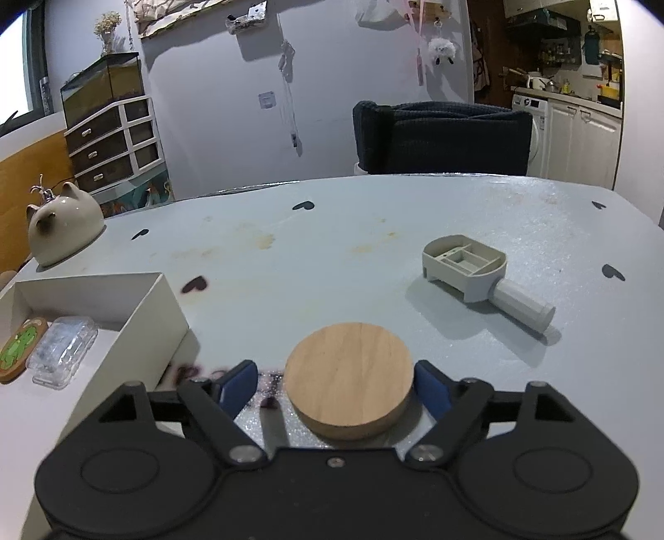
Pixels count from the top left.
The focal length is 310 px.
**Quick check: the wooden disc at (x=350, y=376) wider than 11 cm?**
No.

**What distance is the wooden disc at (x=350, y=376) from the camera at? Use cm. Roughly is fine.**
That's 13 cm.

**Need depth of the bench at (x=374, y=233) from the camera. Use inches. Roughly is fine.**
Looks like 12 in.

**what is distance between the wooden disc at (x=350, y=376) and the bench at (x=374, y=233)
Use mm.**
They're about 197 mm apart.

